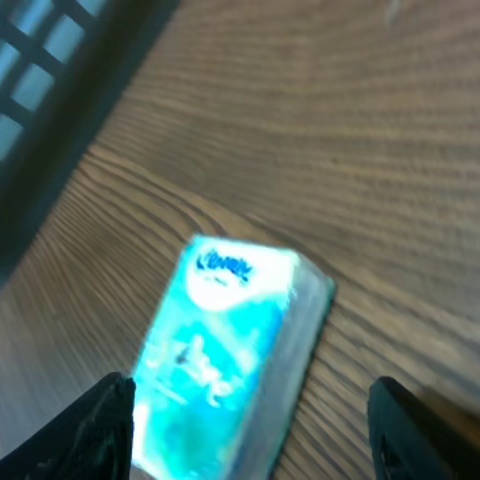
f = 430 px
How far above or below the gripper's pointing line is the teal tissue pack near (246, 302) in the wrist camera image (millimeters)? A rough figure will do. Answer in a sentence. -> The teal tissue pack near (246, 302) is 1 millimetre up.
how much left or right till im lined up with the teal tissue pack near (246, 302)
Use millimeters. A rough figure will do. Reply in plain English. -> 5 millimetres to the left to line up with the teal tissue pack near (246, 302).
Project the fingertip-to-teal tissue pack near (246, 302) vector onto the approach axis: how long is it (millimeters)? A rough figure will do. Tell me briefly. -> Around 36 millimetres to go.
